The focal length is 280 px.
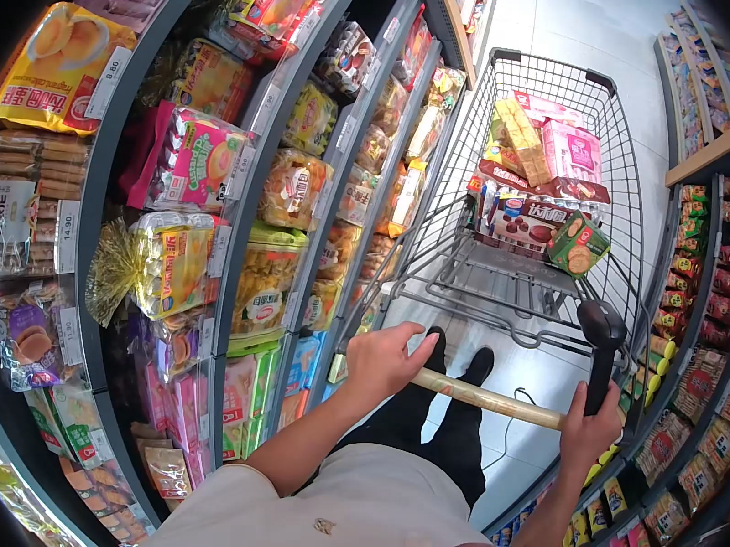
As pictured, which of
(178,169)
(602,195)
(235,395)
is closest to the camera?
(178,169)

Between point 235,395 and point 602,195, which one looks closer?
point 602,195

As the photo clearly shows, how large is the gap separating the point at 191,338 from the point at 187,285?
129 mm

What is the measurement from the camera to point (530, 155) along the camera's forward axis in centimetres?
49.9

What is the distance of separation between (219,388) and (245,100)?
66.0cm

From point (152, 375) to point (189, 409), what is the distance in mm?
121

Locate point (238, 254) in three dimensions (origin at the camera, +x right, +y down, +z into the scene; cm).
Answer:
(-24.5, -3.9, 50.8)

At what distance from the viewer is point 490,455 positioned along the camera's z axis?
1.112 m

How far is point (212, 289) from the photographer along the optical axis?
0.491 meters

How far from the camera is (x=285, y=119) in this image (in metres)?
0.463

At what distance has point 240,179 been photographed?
453 mm

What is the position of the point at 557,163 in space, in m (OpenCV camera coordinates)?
(0.468, -0.278, 0.530)

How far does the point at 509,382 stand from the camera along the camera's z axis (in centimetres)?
108.5

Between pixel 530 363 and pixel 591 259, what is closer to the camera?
pixel 591 259

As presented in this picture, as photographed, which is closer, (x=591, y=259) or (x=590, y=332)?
(x=590, y=332)

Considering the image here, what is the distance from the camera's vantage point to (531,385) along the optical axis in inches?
41.45

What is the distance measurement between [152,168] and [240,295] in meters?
0.357

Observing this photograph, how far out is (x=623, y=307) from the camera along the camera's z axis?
0.371 metres

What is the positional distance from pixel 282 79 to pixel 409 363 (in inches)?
21.00

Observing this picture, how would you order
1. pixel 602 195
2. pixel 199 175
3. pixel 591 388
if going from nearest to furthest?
pixel 591 388 → pixel 199 175 → pixel 602 195

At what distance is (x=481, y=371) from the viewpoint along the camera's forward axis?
114.0 centimetres

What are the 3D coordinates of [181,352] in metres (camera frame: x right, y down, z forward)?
(-0.358, 0.149, 0.444)

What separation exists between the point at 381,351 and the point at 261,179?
37.7cm
